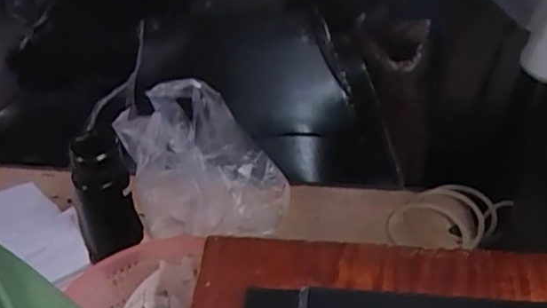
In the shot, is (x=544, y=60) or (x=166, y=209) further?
(x=166, y=209)

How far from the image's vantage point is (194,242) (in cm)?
84.4

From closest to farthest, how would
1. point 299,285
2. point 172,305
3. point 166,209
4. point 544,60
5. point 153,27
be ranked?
point 544,60 → point 299,285 → point 172,305 → point 166,209 → point 153,27

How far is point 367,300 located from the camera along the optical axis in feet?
1.77

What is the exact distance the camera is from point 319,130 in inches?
58.20

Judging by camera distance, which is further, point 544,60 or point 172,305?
point 172,305

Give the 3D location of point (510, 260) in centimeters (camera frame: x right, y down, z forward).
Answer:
(23.0, 10.4, 56.5)

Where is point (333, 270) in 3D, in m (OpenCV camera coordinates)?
(0.058, 0.113, 0.565)

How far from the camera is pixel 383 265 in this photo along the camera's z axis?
22.34 inches

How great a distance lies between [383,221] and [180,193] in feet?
1.14

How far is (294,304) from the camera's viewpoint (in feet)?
1.73

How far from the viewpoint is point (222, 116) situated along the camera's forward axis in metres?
0.99

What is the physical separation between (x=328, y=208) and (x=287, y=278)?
1.537 feet

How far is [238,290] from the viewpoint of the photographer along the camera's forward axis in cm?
54.9

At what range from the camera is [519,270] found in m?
0.56

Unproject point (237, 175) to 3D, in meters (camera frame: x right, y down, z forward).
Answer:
(-0.062, 0.037, 1.009)

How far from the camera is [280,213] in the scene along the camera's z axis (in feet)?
3.24

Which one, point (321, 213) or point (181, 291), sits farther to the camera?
point (321, 213)

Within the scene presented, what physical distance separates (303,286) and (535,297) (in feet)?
0.71

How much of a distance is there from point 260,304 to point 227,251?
7.7 cm

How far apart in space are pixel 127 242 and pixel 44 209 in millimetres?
219

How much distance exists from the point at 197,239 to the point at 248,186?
0.19m

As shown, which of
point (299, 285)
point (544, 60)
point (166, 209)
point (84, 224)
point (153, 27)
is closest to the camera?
point (544, 60)
